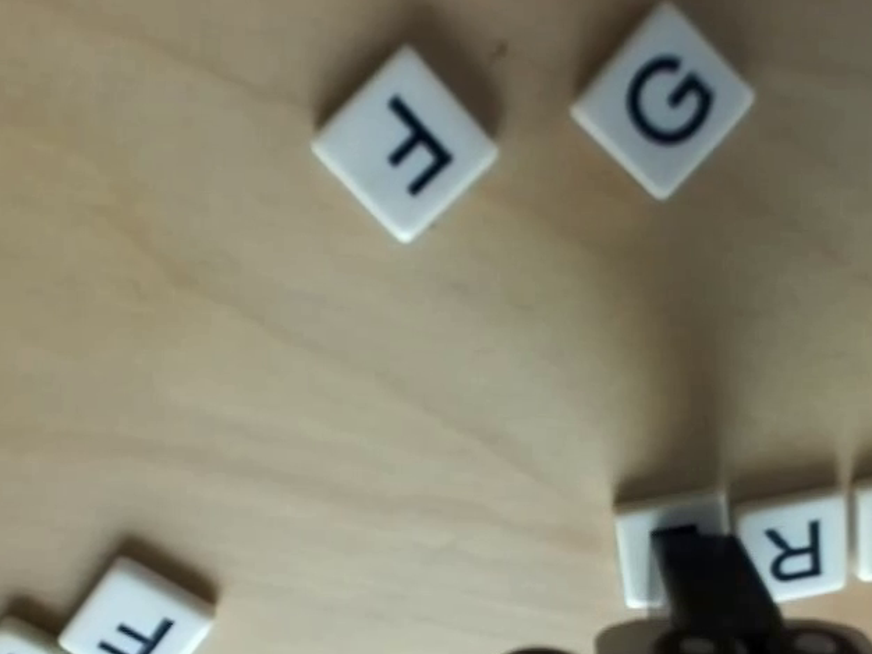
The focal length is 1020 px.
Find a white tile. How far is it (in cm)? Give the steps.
Position in the image: (404, 145)
Opposite edges: (356, 93), (456, 198)
Apparent span = sqrt((456 - 356)^2 + (198 - 93)^2) = 145 px
Real span ≈ 1.9 cm
Depth = focal length * real span / apparent span = 1020 * 1.9 / 145 = 13.4 cm
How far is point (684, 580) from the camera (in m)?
0.150
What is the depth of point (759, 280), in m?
0.155
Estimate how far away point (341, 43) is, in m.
0.136
